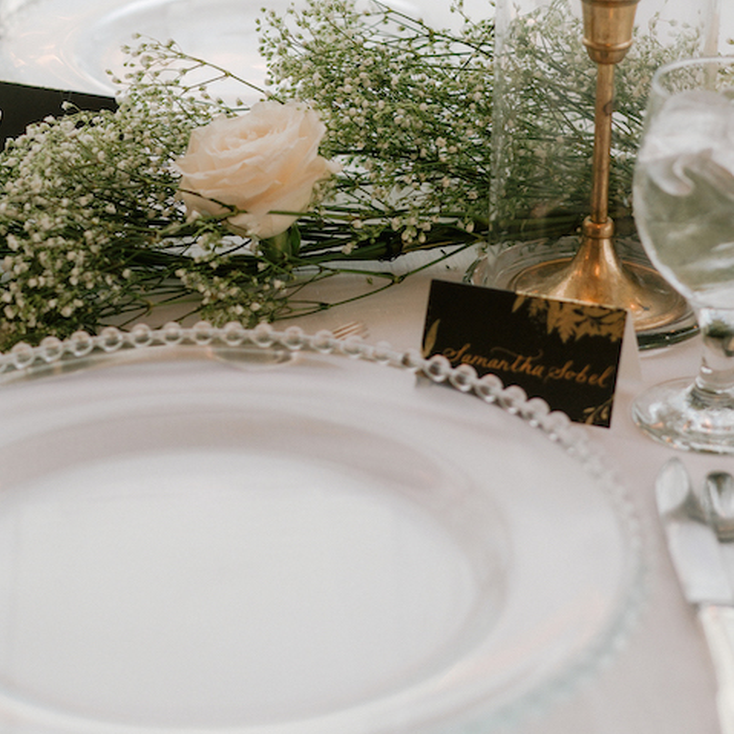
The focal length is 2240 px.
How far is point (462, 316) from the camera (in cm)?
97.8
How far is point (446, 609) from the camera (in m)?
0.833
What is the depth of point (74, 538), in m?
0.877
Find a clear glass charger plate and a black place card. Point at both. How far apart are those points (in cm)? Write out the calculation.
Clear glass charger plate: at (199, 564), depth: about 86.3 cm
Black place card: at (530, 345), depth: about 96.9 cm
Difference across the image: about 16.0 cm
Depth difference = 96.9 - 86.3 = 10.6 cm
Total distance = sqrt(difference across the image^2 + depth difference^2) = sqrt(16.0^2 + 10.6^2) = 19.2 cm
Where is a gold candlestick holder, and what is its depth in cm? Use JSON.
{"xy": [598, 227], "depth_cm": 102.6}
